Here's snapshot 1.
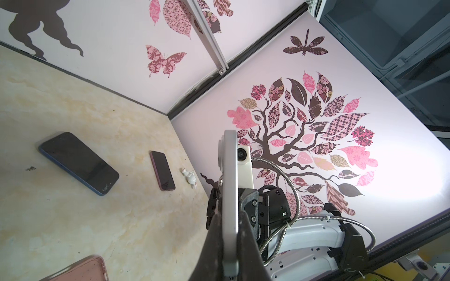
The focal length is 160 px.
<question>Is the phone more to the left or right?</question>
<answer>left</answer>
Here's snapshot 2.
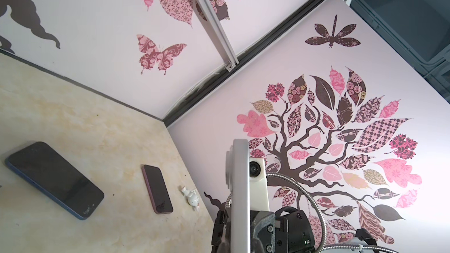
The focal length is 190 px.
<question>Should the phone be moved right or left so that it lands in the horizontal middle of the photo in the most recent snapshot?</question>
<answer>right</answer>
